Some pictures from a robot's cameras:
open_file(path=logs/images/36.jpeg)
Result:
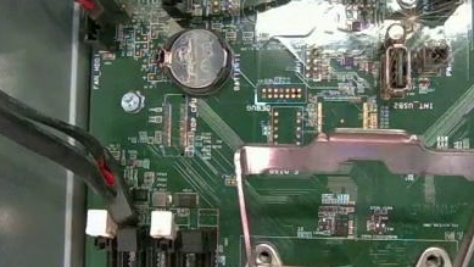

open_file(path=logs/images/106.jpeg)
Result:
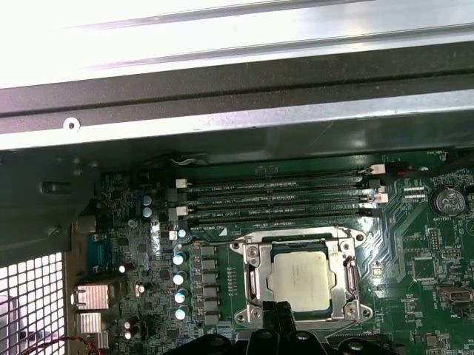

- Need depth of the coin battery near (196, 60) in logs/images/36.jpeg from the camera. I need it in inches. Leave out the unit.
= 6.4
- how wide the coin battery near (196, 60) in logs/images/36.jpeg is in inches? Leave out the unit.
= 0.9
